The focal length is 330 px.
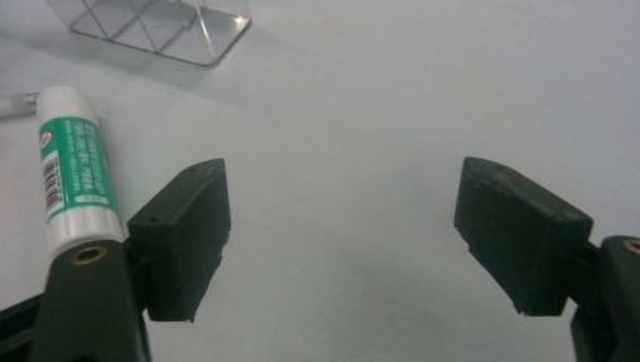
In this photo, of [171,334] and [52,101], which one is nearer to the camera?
[171,334]

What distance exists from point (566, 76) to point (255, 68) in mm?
195

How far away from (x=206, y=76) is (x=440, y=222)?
0.165 metres

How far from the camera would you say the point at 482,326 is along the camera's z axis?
0.129 m

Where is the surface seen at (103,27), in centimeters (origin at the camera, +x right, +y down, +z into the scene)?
(-14.7, -10.5, 22.2)

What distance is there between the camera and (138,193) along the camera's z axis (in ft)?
0.538

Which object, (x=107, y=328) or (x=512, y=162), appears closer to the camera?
(x=107, y=328)

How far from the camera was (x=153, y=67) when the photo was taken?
0.215 m

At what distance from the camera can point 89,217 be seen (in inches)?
5.19

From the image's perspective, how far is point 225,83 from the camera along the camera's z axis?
205 millimetres

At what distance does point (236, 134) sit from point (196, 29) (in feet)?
0.320

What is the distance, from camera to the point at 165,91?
20.3 cm

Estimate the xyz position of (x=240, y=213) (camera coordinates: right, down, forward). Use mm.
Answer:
(-37, 15, 157)

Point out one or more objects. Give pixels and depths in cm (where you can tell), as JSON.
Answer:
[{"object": "green-and-white glue stick", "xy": [73, 168], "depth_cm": 14.3}, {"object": "clear divided organizer", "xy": [153, 24]}]

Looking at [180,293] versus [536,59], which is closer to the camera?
[180,293]

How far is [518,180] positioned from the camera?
0.084m

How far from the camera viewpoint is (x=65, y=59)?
8.73 inches

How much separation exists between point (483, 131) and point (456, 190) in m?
0.044
